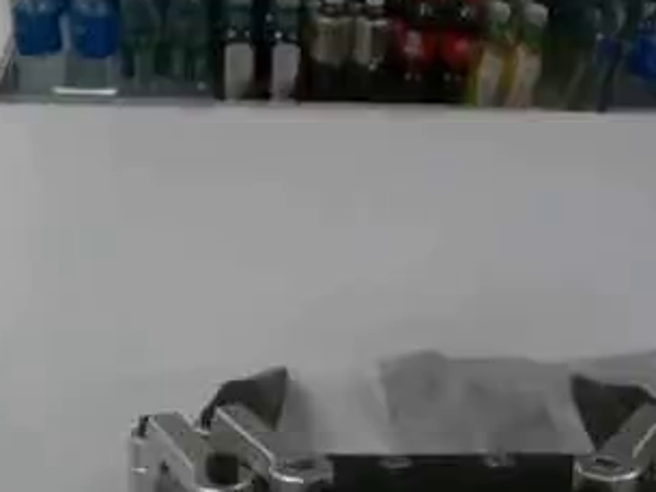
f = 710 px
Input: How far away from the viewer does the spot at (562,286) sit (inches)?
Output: 11.1 in
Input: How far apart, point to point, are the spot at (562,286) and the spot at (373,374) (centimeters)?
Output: 9.6 cm
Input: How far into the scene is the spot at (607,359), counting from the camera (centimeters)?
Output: 25.2 cm
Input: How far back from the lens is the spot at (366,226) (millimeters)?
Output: 299 mm
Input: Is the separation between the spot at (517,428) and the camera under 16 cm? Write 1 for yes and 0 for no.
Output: 0
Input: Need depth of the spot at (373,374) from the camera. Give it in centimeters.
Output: 23.7 cm
